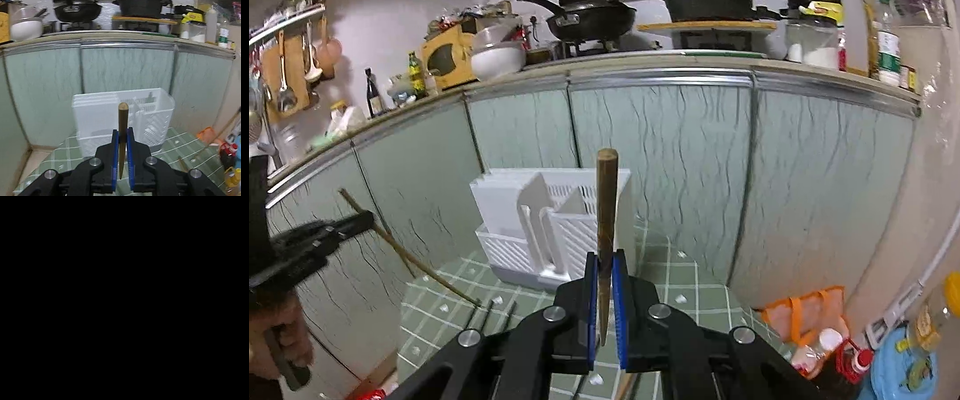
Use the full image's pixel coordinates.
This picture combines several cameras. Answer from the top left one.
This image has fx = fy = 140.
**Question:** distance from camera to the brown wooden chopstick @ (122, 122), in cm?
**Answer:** 10.5

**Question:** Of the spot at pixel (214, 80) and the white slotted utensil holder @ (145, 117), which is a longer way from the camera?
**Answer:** spot at pixel (214, 80)

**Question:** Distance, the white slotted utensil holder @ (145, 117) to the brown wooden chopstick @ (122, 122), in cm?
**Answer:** 23.4

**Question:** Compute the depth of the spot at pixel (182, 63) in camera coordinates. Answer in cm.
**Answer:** 65.4

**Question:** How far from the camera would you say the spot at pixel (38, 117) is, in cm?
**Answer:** 74.2

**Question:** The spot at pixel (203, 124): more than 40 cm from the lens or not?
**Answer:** Yep.

